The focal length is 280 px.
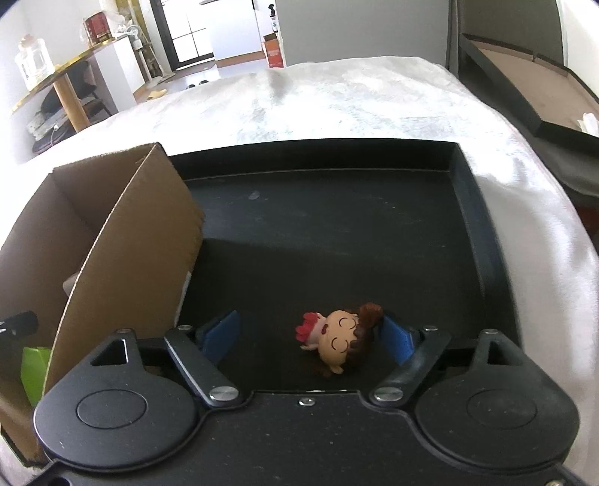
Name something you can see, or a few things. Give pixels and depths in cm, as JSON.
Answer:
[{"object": "black tray", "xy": [467, 232], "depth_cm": 18.4}]

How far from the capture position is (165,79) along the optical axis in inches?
86.92

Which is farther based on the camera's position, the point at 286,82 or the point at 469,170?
the point at 286,82

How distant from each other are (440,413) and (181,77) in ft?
9.689

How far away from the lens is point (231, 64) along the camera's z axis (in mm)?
2039

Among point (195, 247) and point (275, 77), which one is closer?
point (195, 247)

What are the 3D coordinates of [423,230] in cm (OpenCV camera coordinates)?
(8.5, -1.1, 19.0)

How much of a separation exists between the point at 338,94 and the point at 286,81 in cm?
12.7

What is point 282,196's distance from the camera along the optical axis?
0.228 meters

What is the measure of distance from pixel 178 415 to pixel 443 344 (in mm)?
77

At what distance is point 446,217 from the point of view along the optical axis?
0.636ft

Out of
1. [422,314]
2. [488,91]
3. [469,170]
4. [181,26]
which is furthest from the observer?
[181,26]

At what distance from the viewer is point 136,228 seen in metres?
0.125

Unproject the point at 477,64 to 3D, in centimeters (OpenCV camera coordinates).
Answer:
(33.9, -36.0, 38.8)

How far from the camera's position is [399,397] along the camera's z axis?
5.4 centimetres

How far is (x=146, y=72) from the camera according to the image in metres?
2.105

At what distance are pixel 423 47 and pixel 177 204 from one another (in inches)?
58.81

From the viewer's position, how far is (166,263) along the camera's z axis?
14.8cm
